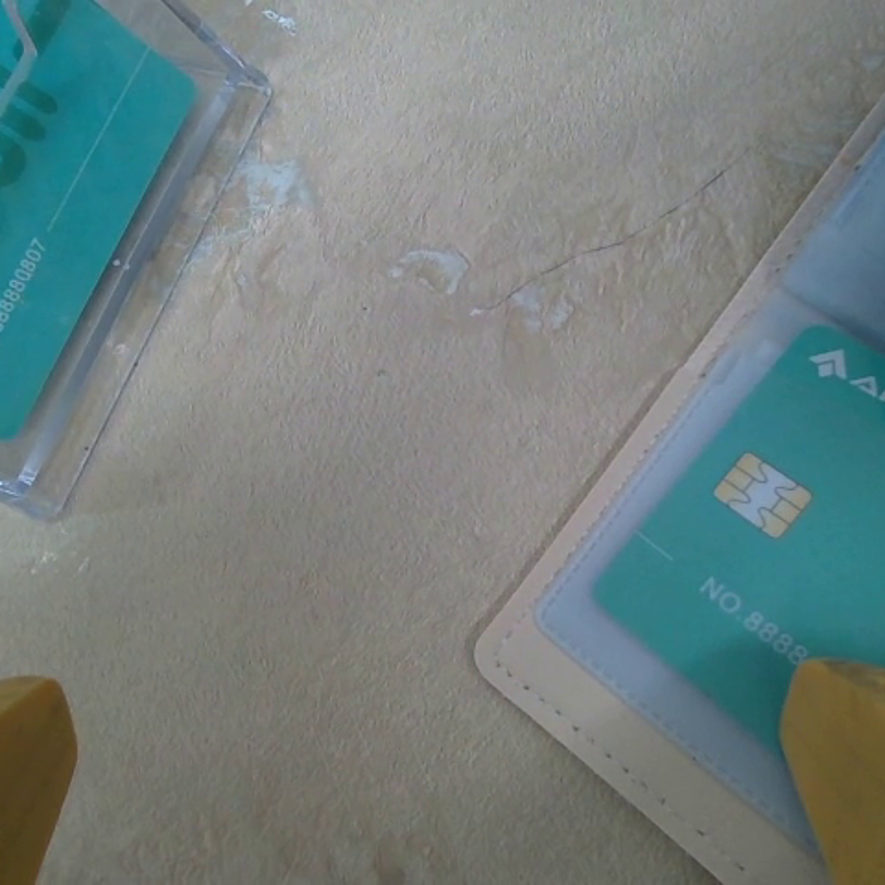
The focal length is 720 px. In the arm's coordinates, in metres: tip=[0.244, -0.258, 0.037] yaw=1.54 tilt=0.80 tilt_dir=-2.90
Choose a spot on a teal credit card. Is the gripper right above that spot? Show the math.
Teal credit card: at (837, 526)
Spot straight below the gripper: (458, 694)
Error right in the picture ≈ 0.056 m
Error up in the picture ≈ 0.023 m
Picture right, in the arm's axes = (cos(yaw), sin(yaw)) = (cos(1.54), sin(1.54)) = (0.031, 1.000)
Picture up, in the arm's axes = (-sin(yaw), cos(yaw)) = (-1.000, 0.031)
Move = error right × picture right + error up × picture up = 0.056 × (0.031, 1.000) + 0.023 × (-1.000, 0.031) = (-0.021, 0.057) m
New position = tip + move = (0.244, -0.258) + (-0.021, 0.057) = (0.223, -0.201) m
Distance to move = √((-0.021)² + 0.057²) = 0.061 m
Lined up (within 0.02 m)? 0.061 ≥ 0.02, so no
